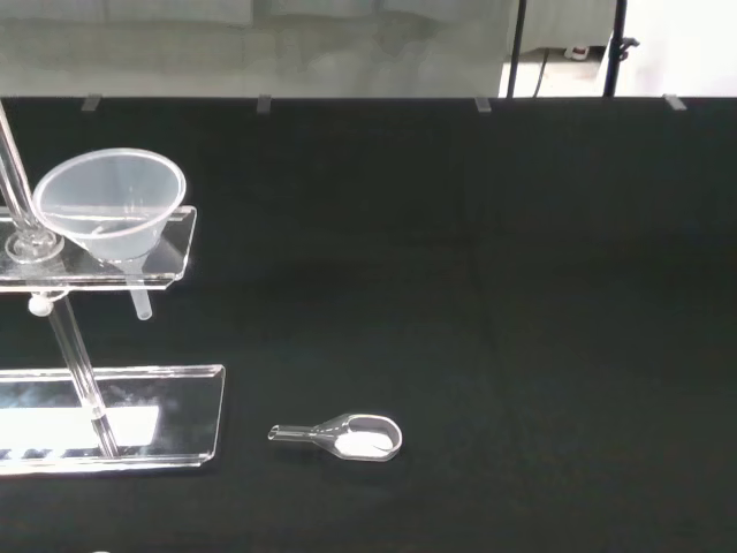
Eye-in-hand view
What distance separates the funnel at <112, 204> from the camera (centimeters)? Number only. 48.0
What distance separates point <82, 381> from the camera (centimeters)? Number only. 54.8
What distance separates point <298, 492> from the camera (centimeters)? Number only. 53.8
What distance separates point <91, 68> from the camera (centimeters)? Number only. 132.6
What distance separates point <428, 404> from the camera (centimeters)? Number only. 60.5
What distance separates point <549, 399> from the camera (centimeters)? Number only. 61.5
